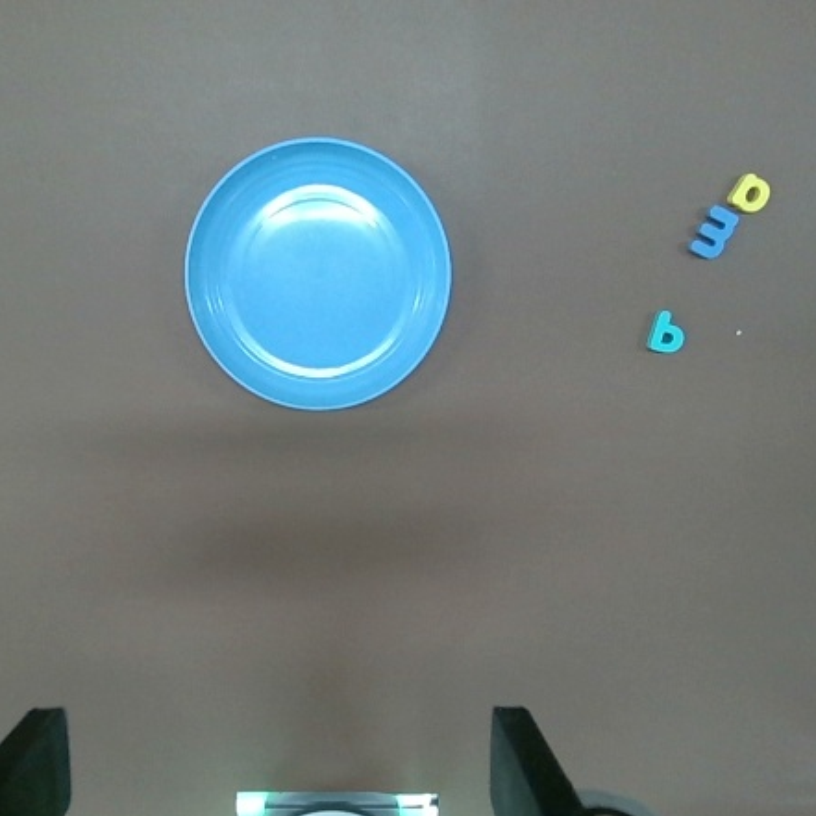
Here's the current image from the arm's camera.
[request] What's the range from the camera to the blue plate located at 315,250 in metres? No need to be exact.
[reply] 0.54m
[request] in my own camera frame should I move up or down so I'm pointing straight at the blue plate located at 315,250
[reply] up
